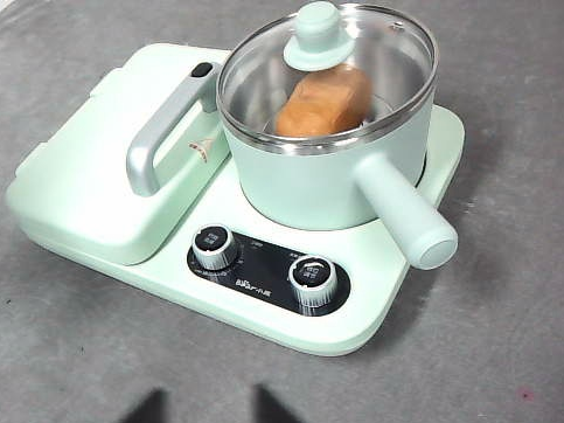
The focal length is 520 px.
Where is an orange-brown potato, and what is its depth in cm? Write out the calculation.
Pixel: (331, 102)
Edges: (281, 111), (372, 91)
Span in pixels = √((372 − 281)² + (111 − 91)²) = 93 px
Real span ≈ 7.1 cm
Depth = focal length × real span ÷ span in pixels = 520 × 7.1 ÷ 93 = 39.7 cm
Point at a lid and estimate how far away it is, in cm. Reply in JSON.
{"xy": [377, 40], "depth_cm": 39.8}
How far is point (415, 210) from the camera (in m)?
0.317
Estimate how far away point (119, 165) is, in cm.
46.4
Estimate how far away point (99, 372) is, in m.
0.451
